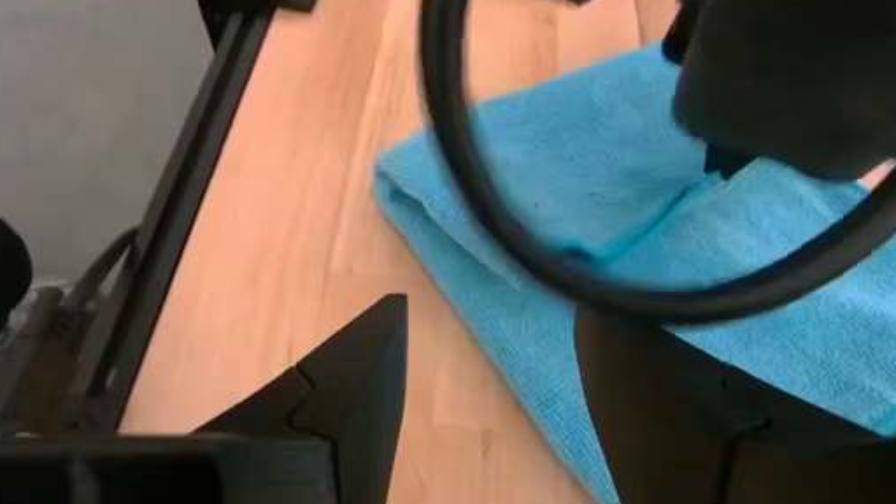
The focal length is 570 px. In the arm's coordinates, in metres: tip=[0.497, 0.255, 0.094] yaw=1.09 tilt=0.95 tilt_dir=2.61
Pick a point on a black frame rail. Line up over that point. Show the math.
Black frame rail: pixel (223, 108)
Going straight down, the gripper lands at: (458, 436)
Offset right in the picture ≈ -0.108 m
Offset up in the picture ≈ 0.141 m
Picture right, in the arm's axes = (cos(yaw), sin(yaw)) = (cos(1.09), sin(1.09)) = (0.462, 0.887)
Picture up, in the arm's axes = (-sin(yaw), cos(yaw)) = (-0.887, 0.462)
Move = offset right · picture right + offset up · picture up = -0.108 · (0.462, 0.887) + 0.141 · (-0.887, 0.462) = (-0.175, -0.031) m
New position = tip + move = (0.497, 0.255) + (-0.175, -0.031) = (0.322, 0.224) m
Length of the move = √((-0.175)² + (-0.031)²) = 0.178 m
Already lined up (within 0.02 m)? 0.178 ≥ 0.02, so no
